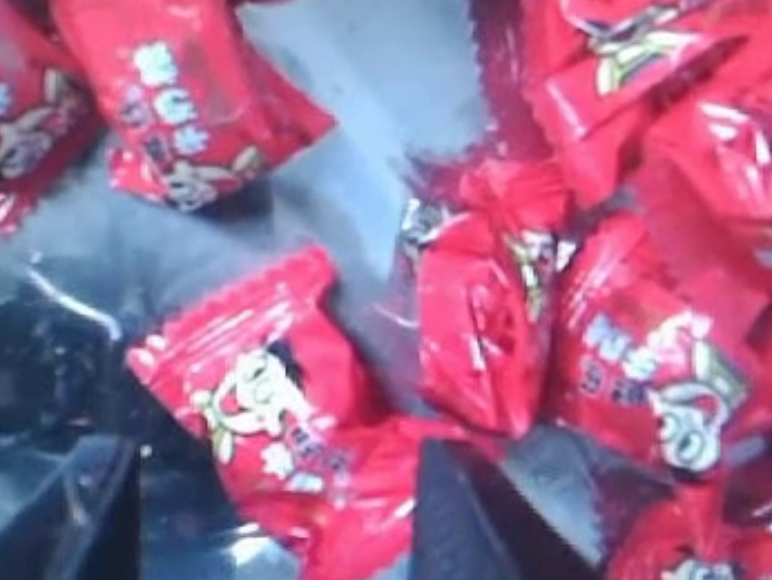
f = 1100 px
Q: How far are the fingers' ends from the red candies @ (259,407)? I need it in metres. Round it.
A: around 0.02 metres
